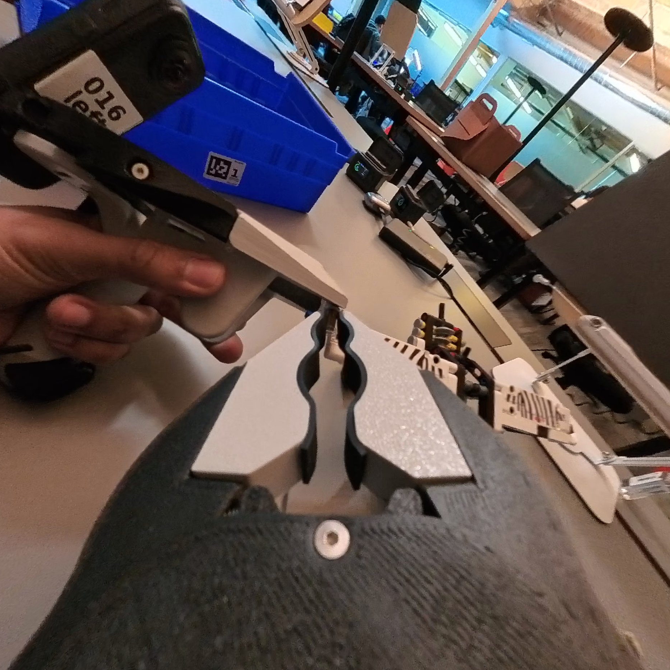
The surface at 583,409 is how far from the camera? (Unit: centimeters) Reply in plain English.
Depth: 254 centimetres.

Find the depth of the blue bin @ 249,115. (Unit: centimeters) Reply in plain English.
28 centimetres, roughly.

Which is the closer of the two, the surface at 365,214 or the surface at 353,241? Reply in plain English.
The surface at 353,241.

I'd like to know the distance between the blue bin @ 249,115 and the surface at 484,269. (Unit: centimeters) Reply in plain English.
Straight line: 377 centimetres.

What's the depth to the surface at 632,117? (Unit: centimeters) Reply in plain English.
The surface at 632,117 sits about 445 centimetres away.

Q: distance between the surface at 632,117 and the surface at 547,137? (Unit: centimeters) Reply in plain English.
Roughly 110 centimetres in a straight line.

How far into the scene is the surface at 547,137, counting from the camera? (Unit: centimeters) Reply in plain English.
477 centimetres.

